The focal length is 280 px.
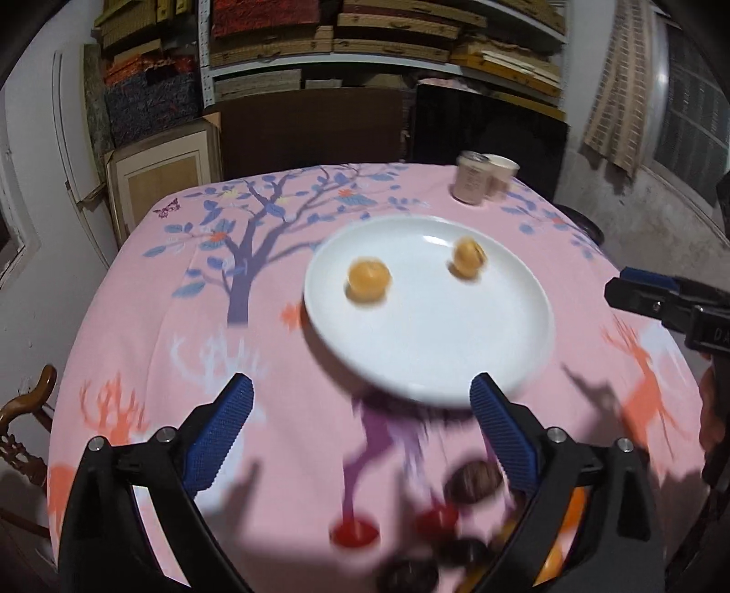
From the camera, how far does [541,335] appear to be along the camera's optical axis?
9.20 inches

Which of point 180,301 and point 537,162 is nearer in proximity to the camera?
point 180,301

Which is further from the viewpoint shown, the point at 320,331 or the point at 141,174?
the point at 141,174

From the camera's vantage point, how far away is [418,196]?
1.553 feet

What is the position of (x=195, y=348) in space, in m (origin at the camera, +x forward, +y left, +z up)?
(0.237, 0.161, -0.046)

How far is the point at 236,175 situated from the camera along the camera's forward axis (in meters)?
1.101

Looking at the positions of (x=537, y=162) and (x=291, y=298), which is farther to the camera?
(x=537, y=162)

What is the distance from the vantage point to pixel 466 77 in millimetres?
1010

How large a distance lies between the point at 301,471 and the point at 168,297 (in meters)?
0.250

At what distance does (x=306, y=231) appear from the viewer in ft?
1.245

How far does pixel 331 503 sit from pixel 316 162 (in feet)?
4.211

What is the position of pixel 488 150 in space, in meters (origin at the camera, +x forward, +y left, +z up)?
(1.156, -0.638, 0.750)

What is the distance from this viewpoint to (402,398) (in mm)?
219

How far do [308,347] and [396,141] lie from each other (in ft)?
4.044

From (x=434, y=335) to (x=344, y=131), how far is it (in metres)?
1.166

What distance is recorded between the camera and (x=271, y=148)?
3.524 ft

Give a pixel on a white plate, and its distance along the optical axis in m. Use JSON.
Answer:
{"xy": [434, 356], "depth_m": 0.241}

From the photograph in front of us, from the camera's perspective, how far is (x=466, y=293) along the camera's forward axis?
300 mm

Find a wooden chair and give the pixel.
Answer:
(28, 411)
